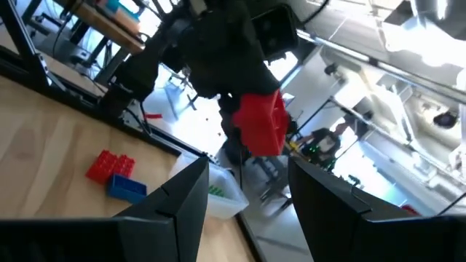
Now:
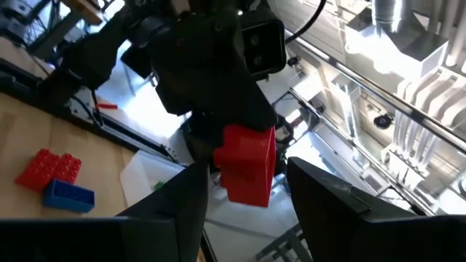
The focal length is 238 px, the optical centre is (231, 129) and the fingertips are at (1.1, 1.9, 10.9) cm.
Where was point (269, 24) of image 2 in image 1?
[277, 9]
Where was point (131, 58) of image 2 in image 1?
[166, 56]
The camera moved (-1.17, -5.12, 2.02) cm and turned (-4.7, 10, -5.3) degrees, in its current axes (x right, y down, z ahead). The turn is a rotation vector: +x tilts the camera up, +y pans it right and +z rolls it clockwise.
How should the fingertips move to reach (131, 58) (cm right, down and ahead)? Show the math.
Match in image 1: (166, 56)
Lens distortion: small
Without the rotation = (166, 56) rotated by (4.7, -10, 5.3) degrees = (125, 20)
Shift in y = 20 - 58 = -38 px
Pixels from centre = 20 - 129 = -109 px
Depth = (focal length * move down - pixels from centre * move ahead) / shift = (238 * (-5.12) - (-109) * 2.02) / (-38) = (-1218.56 - (-220.18)) / (-38) = -998.38 / (-38) = 26.3 cm
Right of the camera = (x - centre x) * depth / focal length = (131 - 231) * 26.3 / 238 = -11.1 cm
Down from the camera = (y - centre y) * depth / focal length = (58 - 129) * 26.3 / 238 = -7.8 cm
Offset = (right, down, depth) - fingertips = (-11.1, -7.8, 26.3) - (1.1, 1.9, 10.9) = (-12.2, -9.7, 15.4) cm
Between the fingers? no
